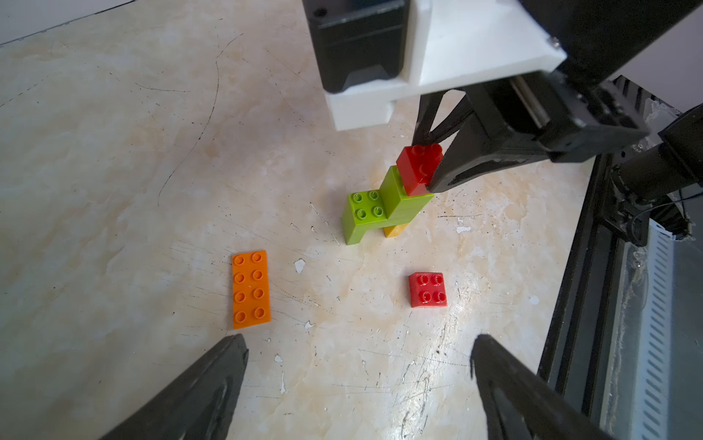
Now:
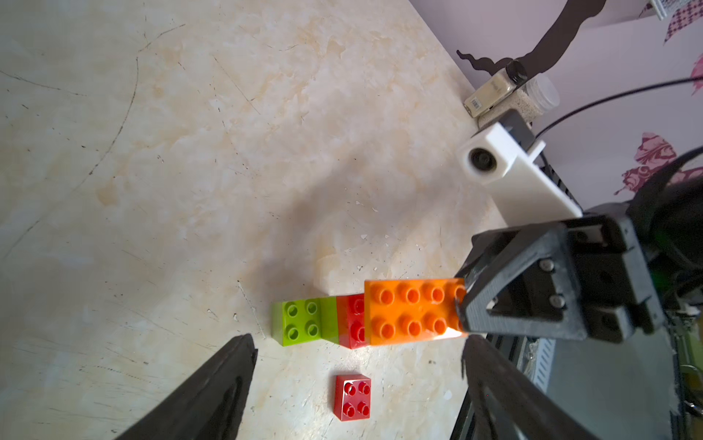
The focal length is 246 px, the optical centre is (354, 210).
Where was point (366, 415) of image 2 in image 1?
[443, 301]
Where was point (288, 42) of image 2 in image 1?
hidden
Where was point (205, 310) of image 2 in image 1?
[289, 224]
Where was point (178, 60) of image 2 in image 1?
[242, 57]
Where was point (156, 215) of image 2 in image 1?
[244, 161]
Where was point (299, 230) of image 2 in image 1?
[353, 162]
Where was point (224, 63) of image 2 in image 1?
[274, 52]
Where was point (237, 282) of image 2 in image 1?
[309, 203]
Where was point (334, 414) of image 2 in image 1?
[413, 306]
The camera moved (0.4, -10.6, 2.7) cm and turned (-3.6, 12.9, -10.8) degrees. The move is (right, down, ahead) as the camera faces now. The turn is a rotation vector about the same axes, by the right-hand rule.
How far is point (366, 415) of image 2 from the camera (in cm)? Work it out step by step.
Same point in image 1: (443, 301)
Lens distortion: small, but non-square pixels can throw off triangulation
Depth: about 23.7 cm
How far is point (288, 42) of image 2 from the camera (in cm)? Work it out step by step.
Same point in image 1: hidden, so can't triangulate
Depth: about 35.8 cm
